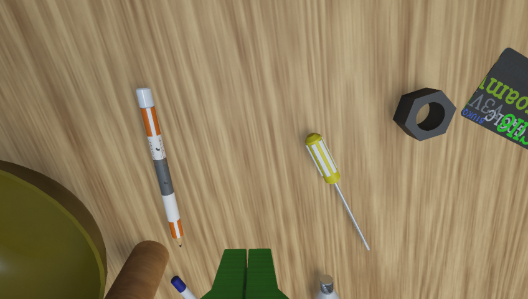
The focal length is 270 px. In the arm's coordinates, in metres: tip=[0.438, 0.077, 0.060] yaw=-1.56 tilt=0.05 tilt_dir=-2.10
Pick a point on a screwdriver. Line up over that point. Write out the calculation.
Screwdriver: at (329, 171)
Spot straight below the gripper: (248, 174)
Gap right in the image ≈ 0.061 m
Gap up in the image ≈ 0.006 m
Image right, in the arm's axes = (cos(yaw), sin(yaw)) = (cos(-1.56), sin(-1.56)) = (0.011, -1.000)
Image up, in the arm's axes = (-sin(yaw), cos(yaw)) = (1.000, 0.011)
Move = gap right · image right + gap up · image up = 0.061 · (0.011, -1.000) + 0.006 · (1.000, 0.011) = (0.007, -0.061) m
Goal = tip + move = (0.438, 0.077) + (0.007, -0.061) = (0.445, 0.016) m
Distance to move = √(0.007² + (-0.061)²) = 0.061 m
Lined up already (within 0.02 m)? 0.061 ≥ 0.02, so no
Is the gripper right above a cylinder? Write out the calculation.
Cylinder: at (141, 272)
Spot straight below the gripper: (248, 174)
Gap right in the image ≈ -0.081 m
Gap up in the image ≈ -0.061 m
Image right, in the arm's axes = (cos(yaw), sin(yaw)) = (cos(-1.56), sin(-1.56)) = (0.011, -1.000)
Image up, in the arm's axes = (-sin(yaw), cos(yaw)) = (1.000, 0.011)
Move = gap right · image right + gap up · image up = -0.081 · (0.011, -1.000) + (-0.061) · (1.000, 0.011) = (-0.062, 0.080) m
Goal = tip + move = (0.438, 0.077) + (-0.062, 0.080) = (0.376, 0.157) m
Distance to move = √((-0.062)² + 0.080²) = 0.101 m
Lined up (within 0.02 m)? 0.101 ≥ 0.02, so no
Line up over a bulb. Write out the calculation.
Bulb: at (326, 288)
Spot straight below the gripper: (248, 174)
Gap right in the image ≈ 0.067 m
Gap up in the image ≈ -0.107 m
Image right, in the arm's axes = (cos(yaw), sin(yaw)) = (cos(-1.56), sin(-1.56)) = (0.011, -1.000)
Image up, in the arm's axes = (-sin(yaw), cos(yaw)) = (1.000, 0.011)
Move = gap right · image right + gap up · image up = 0.067 · (0.011, -1.000) + (-0.107) · (1.000, 0.011) = (-0.106, -0.068) m
Goal = tip + move = (0.438, 0.077) + (-0.106, -0.068) = (0.332, 0.009) m
Distance to move = √((-0.106)² + (-0.068)²) = 0.126 m
Lined up already (within 0.02 m)? 0.126 ≥ 0.02, so no
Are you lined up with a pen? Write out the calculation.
Pen: at (160, 161)
Spot straight below the gripper: (248, 174)
Gap right in the image ≈ -0.064 m
Gap up in the image ≈ 0.018 m
Image right, in the arm's axes = (cos(yaw), sin(yaw)) = (cos(-1.56), sin(-1.56)) = (0.011, -1.000)
Image up, in the arm's axes = (-sin(yaw), cos(yaw)) = (1.000, 0.011)
Move = gap right · image right + gap up · image up = -0.064 · (0.011, -1.000) + 0.018 · (1.000, 0.011) = (0.017, 0.064) m
Goal = tip + move = (0.438, 0.077) + (0.017, 0.064) = (0.455, 0.141) m
Distance to move = √(0.017² + 0.064²) = 0.066 m
Lined up (within 0.02 m)? 0.066 ≥ 0.02, so no
